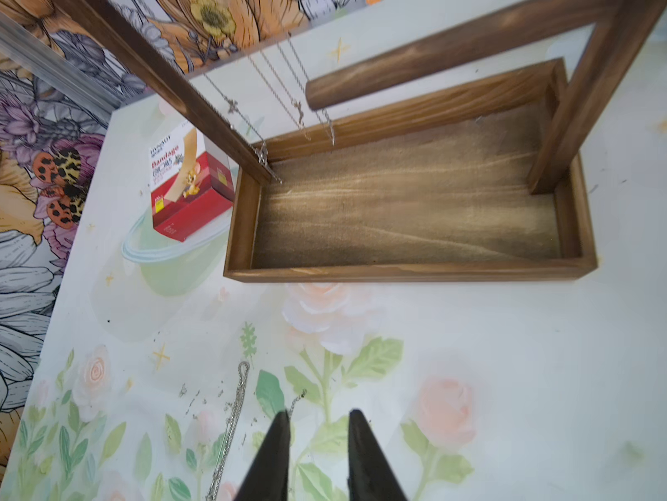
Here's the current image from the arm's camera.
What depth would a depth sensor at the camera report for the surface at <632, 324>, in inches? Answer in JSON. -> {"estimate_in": 7.8}
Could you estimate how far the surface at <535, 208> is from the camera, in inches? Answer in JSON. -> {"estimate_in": 9.2}
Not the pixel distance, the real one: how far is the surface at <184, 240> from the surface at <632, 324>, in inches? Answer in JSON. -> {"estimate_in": 18.0}
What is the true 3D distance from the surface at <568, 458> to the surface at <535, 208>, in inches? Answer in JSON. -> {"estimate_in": 6.5}
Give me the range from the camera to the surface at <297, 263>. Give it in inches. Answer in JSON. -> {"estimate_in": 12.0}
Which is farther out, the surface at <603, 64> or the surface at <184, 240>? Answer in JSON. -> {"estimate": "surface at <184, 240>"}
